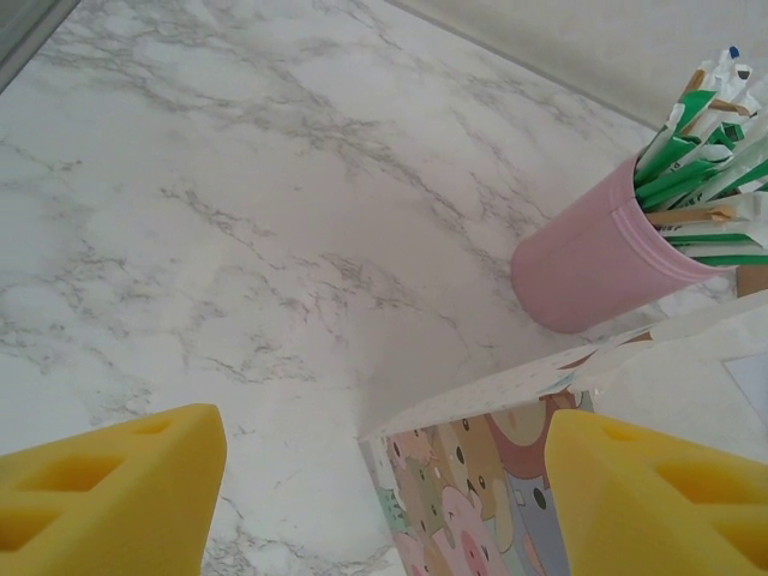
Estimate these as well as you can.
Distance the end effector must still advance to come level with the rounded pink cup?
24.8 cm
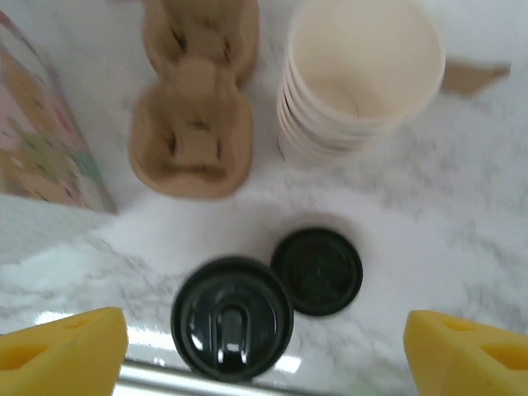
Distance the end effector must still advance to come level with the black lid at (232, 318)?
9.5 cm
